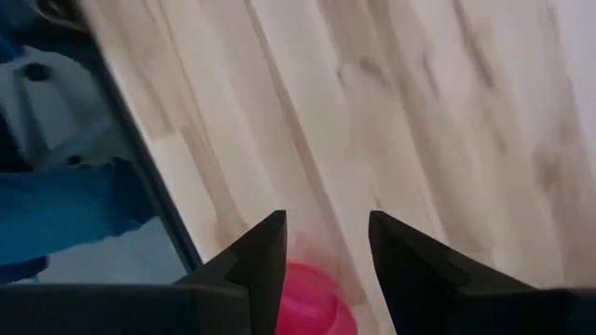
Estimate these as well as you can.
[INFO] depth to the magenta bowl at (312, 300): 27.1 centimeters
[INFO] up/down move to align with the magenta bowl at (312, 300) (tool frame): down 14.9 centimeters
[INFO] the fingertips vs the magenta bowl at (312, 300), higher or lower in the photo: higher
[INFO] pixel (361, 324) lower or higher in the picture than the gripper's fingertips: lower
